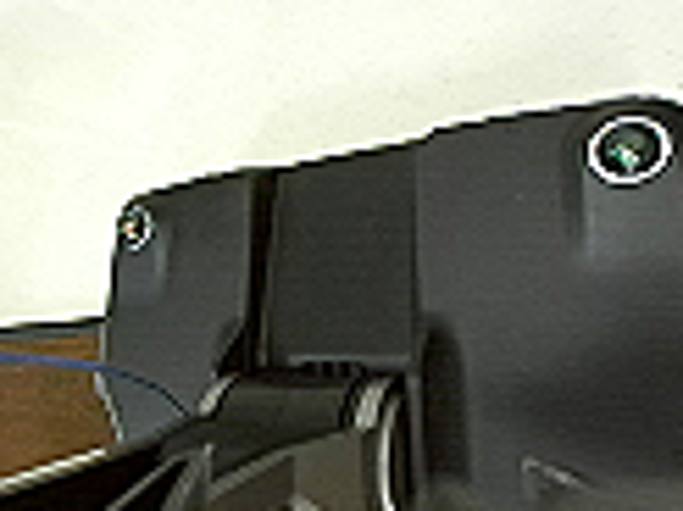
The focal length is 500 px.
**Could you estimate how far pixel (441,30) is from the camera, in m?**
0.798

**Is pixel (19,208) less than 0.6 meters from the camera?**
no

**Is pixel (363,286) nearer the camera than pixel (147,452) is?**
no

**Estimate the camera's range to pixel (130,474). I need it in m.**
0.263

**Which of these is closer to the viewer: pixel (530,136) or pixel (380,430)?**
pixel (380,430)

